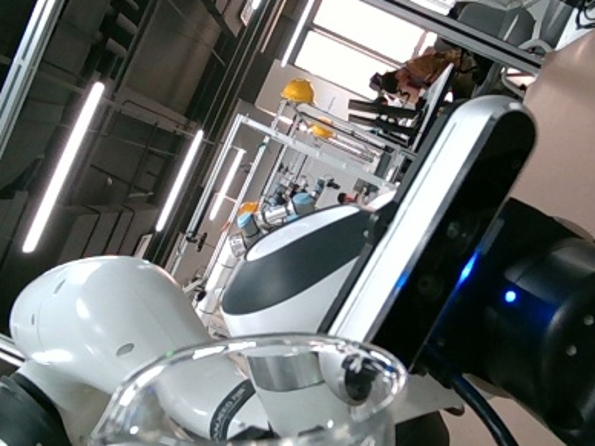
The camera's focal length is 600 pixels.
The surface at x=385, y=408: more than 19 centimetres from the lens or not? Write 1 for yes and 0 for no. 0
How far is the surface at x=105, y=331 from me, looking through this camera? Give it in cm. It's 44.6 centimetres away.
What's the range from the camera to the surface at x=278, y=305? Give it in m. Around 0.295 metres.
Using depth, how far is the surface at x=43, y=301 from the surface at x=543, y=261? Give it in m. Somewhere around 0.396 metres.
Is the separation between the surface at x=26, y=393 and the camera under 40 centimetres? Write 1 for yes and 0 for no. 0
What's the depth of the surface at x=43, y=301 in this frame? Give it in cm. Estimated at 48.1 centimetres.
